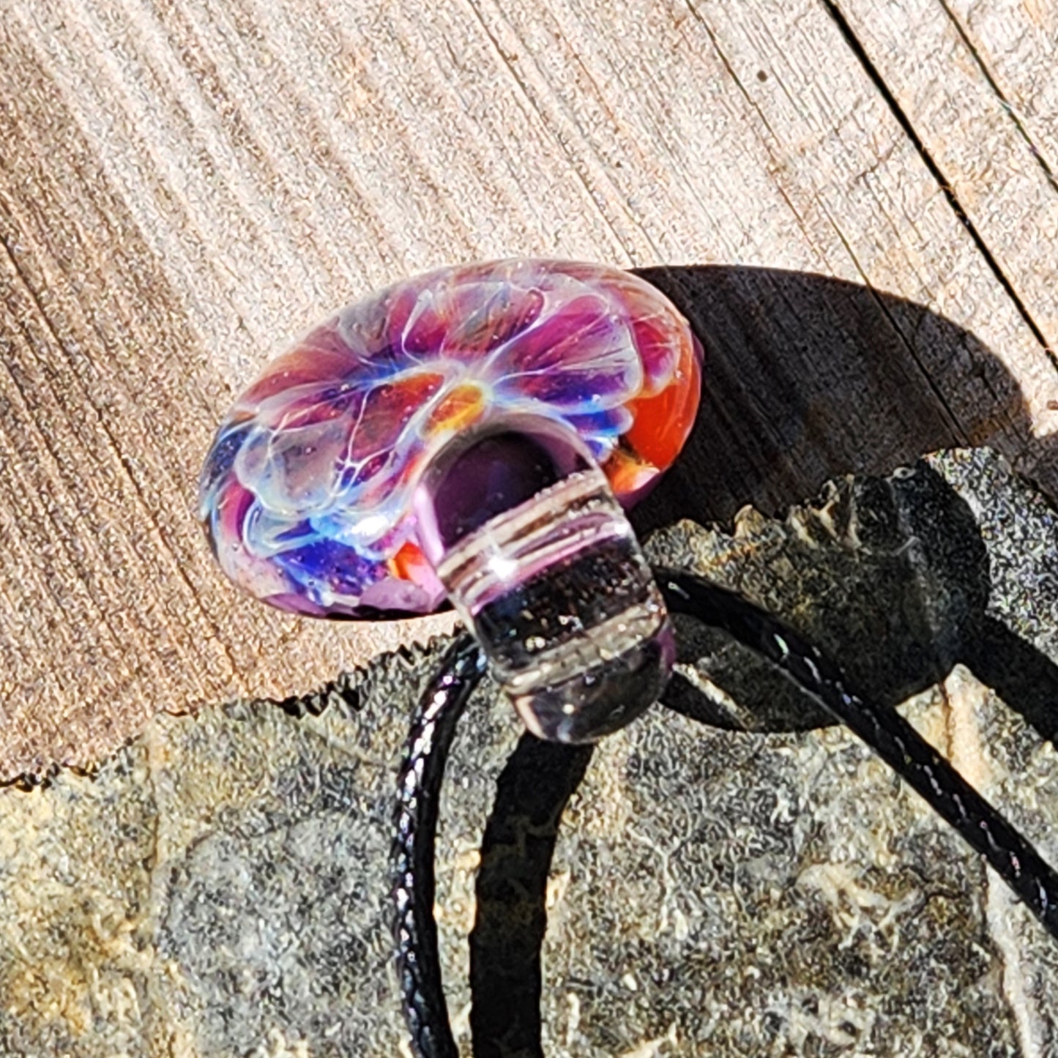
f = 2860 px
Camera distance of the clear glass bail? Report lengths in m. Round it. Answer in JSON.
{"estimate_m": 0.13}

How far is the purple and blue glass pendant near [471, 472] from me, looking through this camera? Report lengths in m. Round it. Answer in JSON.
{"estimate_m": 0.13}

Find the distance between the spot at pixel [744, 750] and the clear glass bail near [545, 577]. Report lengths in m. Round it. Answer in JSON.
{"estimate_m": 0.02}

